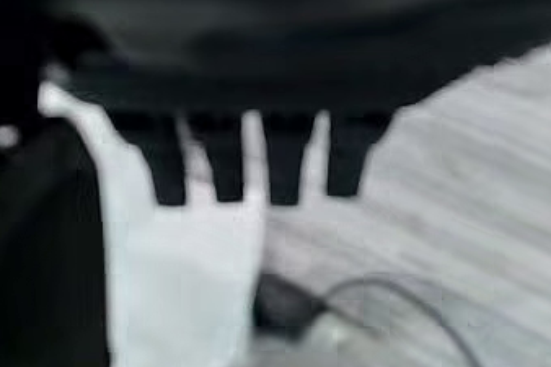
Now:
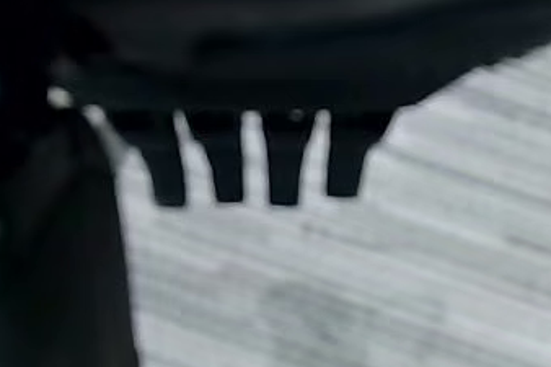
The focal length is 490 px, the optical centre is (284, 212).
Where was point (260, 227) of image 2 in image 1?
hidden
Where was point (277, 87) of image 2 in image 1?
on the gripper
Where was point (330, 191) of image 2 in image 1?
on the gripper
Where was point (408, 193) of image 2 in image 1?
out of view
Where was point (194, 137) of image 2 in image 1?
on the gripper
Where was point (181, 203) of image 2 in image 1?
on the gripper
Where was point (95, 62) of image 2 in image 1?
on the gripper
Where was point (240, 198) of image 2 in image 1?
on the gripper
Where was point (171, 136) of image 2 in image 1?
on the gripper
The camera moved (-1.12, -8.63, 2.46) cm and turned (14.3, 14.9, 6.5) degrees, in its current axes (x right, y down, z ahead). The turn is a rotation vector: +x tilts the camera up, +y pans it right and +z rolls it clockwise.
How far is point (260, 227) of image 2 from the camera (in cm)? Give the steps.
Same point in image 1: hidden, so can't triangulate
Depth by eye ~ 64.6 cm
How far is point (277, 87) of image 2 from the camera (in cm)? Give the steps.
Same point in image 1: it moves with the camera, so can't triangulate
Depth by eye ~ 6.9 cm
